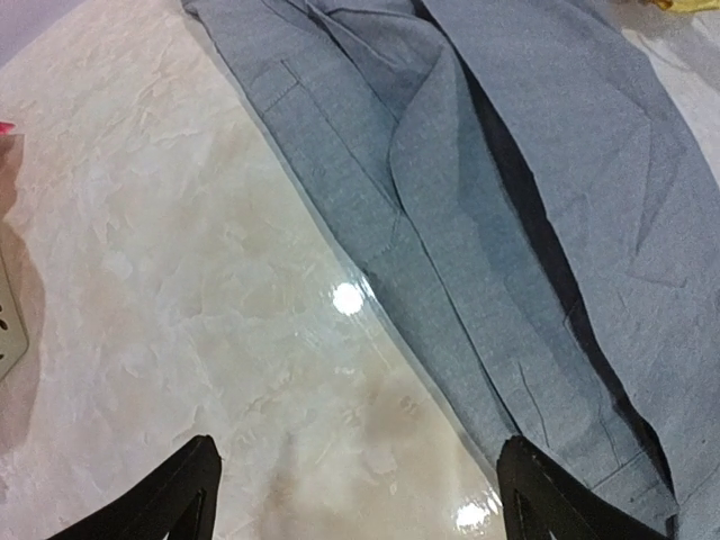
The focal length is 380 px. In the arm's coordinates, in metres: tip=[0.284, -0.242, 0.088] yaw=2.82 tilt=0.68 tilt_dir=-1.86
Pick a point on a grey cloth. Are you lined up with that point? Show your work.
Grey cloth: pixel (356, 84)
Going straight down, the gripper lands at: (362, 414)
Gap right in the picture ≈ -0.005 m
Gap up in the picture ≈ 0.186 m
Picture right, in the arm's axes = (cos(yaw), sin(yaw)) = (cos(2.82), sin(2.82)) = (-0.949, 0.316)
Picture up, in the arm's axes = (-sin(yaw), cos(yaw)) = (-0.316, -0.949)
Move = gap right · picture right + gap up · picture up = -0.005 · (-0.949, 0.316) + 0.186 · (-0.316, -0.949) = (-0.054, -0.178) m
Target = tip + move = (0.284, -0.242) + (-0.054, -0.178) = (0.230, -0.420) m
Distance to move = √((-0.054)² + (-0.178)²) = 0.186 m
Lined up (within 0.02 m)? 0.186 ≥ 0.02, so no
